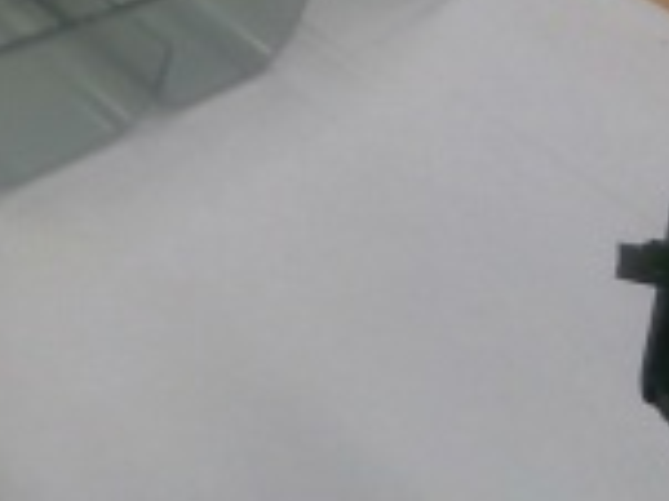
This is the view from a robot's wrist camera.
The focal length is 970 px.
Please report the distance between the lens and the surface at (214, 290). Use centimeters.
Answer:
approx. 22.4cm
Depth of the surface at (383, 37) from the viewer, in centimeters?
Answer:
approx. 33.0cm
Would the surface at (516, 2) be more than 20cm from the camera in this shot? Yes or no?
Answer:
yes
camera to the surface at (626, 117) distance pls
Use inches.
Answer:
approx. 13.7in
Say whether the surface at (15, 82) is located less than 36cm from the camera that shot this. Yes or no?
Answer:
yes
